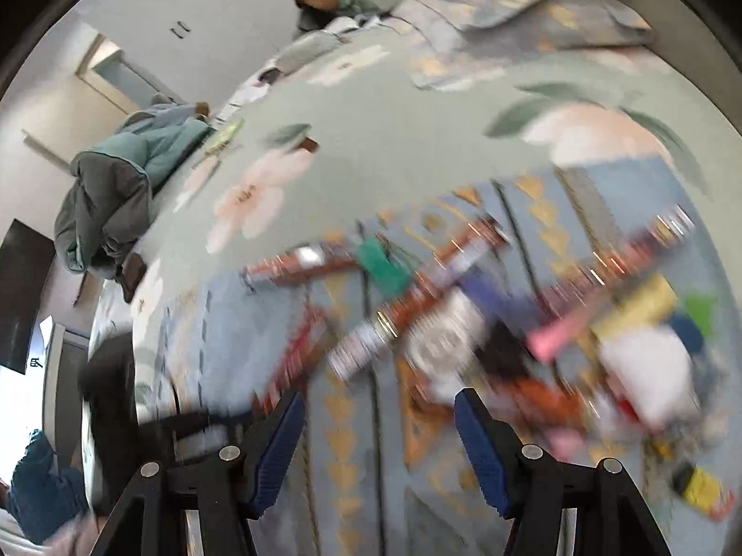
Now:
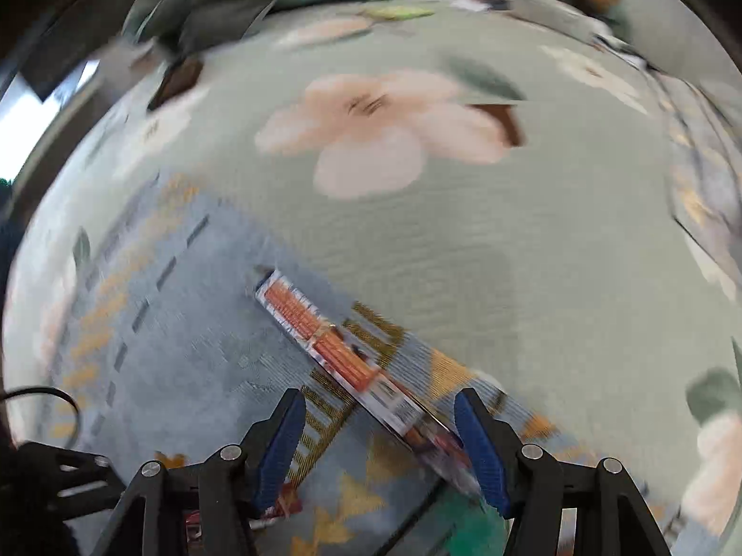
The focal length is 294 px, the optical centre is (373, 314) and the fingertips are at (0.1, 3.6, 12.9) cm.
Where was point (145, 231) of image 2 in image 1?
[180, 331]
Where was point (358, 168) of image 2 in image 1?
[259, 217]
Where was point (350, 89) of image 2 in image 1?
[234, 194]
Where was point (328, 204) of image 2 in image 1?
[257, 239]
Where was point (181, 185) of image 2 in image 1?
[187, 296]
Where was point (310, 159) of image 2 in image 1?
[238, 233]
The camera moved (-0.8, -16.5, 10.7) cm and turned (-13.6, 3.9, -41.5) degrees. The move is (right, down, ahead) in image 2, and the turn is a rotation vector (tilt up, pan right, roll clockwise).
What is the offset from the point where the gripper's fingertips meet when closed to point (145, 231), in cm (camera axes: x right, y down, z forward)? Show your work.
In image 1: (180, 331)
Lens distortion: too large to triangulate
Estimated depth ≈ 19.0 cm
Right of the camera ≈ -19.9 cm
Down from the camera ≈ -7.3 cm
Offset = (right, down, depth) - fingertips = (-19.9, -7.3, 19.0) - (0.1, 3.6, 12.9) = (-20.0, -10.9, 6.1) cm
Between the fingers? no
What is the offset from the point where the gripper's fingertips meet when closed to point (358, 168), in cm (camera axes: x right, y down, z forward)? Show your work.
In image 1: (259, 217)
Lens distortion: too large to triangulate
Estimated depth ≈ 17.6 cm
Right of the camera ≈ -1.0 cm
Down from the camera ≈ -9.7 cm
Offset = (right, down, depth) - fingertips = (-1.0, -9.7, 17.6) - (0.1, 3.6, 12.9) = (-1.1, -13.3, 4.7) cm
Between the fingers? no
